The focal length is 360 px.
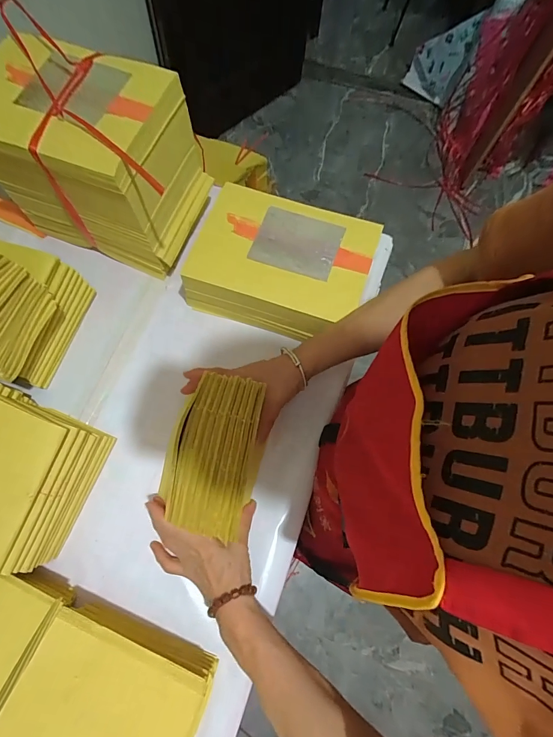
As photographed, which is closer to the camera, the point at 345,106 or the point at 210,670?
the point at 210,670

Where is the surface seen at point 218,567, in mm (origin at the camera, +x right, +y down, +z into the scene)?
(-64, 210, 357)

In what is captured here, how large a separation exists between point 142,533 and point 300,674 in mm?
244

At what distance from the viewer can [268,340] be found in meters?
0.53

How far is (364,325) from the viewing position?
40.3cm

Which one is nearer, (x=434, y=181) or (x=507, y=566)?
(x=507, y=566)

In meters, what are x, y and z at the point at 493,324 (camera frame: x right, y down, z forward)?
(0.119, -0.023, 0.218)

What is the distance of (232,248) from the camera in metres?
0.48

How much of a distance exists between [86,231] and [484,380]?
529 mm

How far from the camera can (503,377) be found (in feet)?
0.66

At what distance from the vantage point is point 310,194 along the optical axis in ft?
6.20

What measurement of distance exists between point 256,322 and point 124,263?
0.24 m

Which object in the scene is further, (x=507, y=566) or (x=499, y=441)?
(x=499, y=441)

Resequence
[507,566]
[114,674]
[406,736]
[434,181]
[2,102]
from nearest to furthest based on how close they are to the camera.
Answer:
[507,566]
[114,674]
[2,102]
[406,736]
[434,181]

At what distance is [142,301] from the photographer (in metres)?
0.54

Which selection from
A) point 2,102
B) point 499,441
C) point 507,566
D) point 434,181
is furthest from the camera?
point 434,181

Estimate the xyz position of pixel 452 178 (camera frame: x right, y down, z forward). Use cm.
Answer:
(84.5, -92.7, 196.7)

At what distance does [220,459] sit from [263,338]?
0.755ft

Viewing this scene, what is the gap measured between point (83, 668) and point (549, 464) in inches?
16.09

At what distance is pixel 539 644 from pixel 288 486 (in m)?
0.32

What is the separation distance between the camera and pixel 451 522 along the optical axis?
0.639 feet

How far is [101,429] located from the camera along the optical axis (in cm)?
46.1

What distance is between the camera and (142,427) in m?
0.48
